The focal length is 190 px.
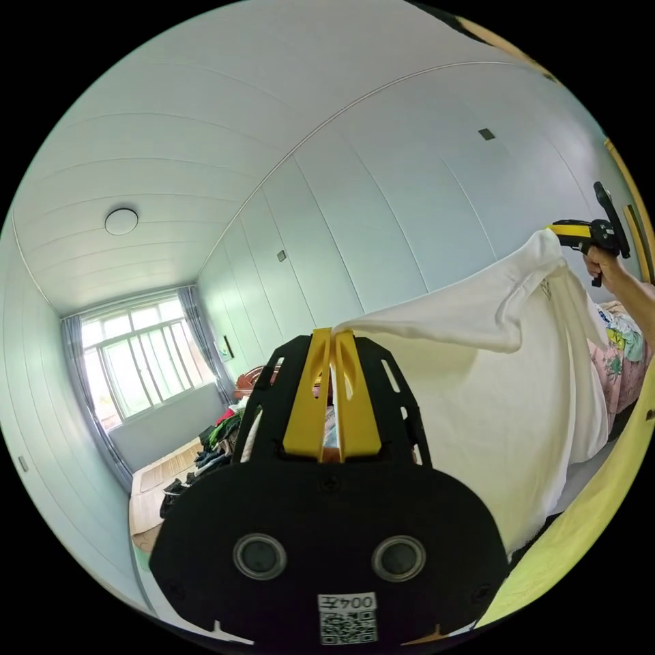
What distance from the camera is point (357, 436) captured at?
65 mm

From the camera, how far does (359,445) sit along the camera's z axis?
2.46 inches

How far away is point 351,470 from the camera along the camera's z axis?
5.0 cm

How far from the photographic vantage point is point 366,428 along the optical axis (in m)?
0.07
